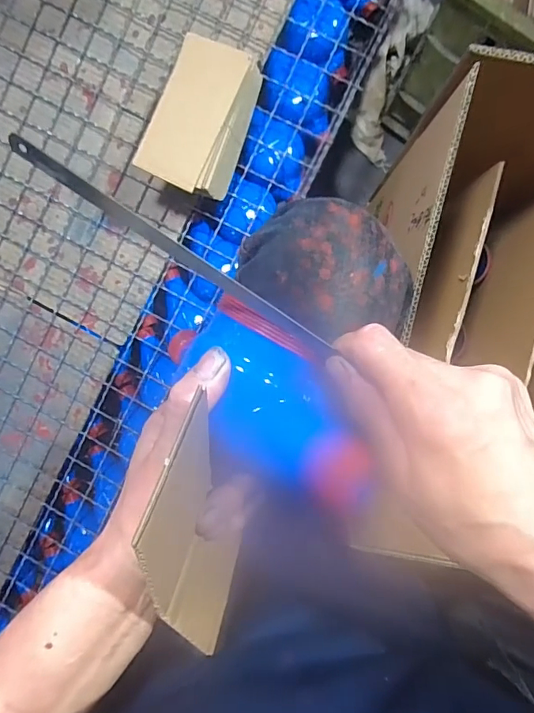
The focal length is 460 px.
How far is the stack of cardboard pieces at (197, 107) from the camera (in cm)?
53.1
